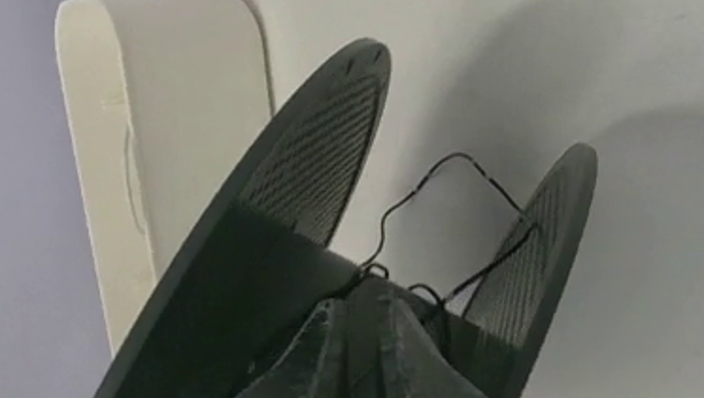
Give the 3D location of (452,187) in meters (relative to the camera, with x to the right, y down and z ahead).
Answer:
(0.039, -0.005, 0.325)

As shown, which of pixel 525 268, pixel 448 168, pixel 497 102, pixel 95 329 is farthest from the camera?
pixel 95 329

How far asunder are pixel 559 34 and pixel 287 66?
179 mm

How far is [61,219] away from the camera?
69.2 centimetres

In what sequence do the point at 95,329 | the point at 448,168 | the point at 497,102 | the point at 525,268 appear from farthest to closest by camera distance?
the point at 95,329
the point at 448,168
the point at 497,102
the point at 525,268

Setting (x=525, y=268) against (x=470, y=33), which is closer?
(x=525, y=268)

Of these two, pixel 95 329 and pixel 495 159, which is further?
pixel 95 329

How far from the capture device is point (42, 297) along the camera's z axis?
0.681 meters

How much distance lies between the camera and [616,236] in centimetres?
26.3

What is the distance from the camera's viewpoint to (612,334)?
274mm

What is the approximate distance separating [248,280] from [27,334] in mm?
551

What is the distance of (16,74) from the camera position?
0.682 meters

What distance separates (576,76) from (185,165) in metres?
0.211

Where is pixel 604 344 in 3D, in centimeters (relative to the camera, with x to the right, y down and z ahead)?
(8.6, 5.0, 27.7)

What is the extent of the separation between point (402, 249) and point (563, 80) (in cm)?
12.4

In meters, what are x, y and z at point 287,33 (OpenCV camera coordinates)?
(-0.033, -0.083, 0.405)

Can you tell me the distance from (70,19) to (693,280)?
34.7 cm

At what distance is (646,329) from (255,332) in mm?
135

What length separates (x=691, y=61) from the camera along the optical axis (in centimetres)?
22.8

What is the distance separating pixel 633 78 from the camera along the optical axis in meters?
0.246

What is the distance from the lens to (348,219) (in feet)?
1.291

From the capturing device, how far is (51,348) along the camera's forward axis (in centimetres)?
68.2

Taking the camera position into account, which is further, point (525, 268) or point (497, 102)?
point (497, 102)
